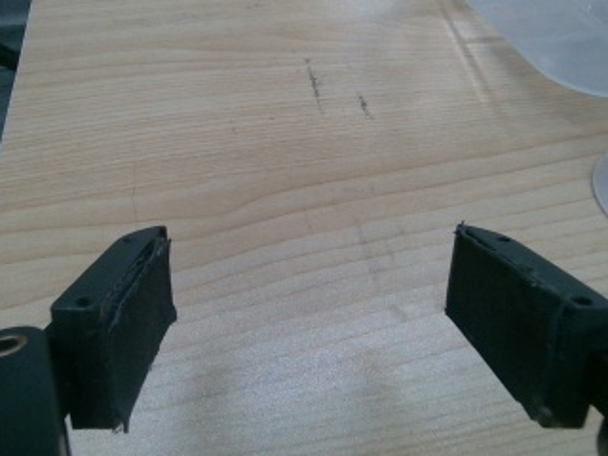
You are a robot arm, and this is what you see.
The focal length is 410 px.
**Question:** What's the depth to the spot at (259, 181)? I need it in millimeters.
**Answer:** 172 mm

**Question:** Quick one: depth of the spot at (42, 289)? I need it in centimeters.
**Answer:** 14.0 cm

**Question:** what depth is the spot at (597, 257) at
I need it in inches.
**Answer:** 6.4 in

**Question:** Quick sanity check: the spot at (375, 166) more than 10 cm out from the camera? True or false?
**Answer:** true

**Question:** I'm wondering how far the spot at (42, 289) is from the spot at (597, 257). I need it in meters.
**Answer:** 0.205 m

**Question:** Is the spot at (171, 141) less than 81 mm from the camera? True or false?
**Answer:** false

